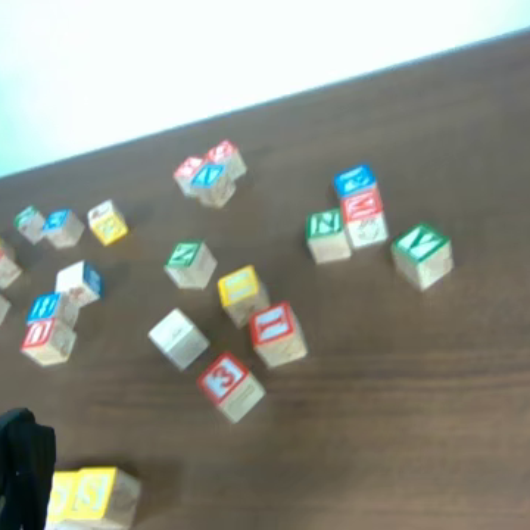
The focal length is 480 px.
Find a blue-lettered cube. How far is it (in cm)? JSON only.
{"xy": [53, 306], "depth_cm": 44.6}
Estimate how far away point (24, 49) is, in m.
0.602
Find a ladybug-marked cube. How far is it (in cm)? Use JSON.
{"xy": [420, 248], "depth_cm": 34.0}
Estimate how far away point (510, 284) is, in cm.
33.1
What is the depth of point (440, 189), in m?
0.414
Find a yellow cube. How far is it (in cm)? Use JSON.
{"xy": [106, 221], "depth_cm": 52.3}
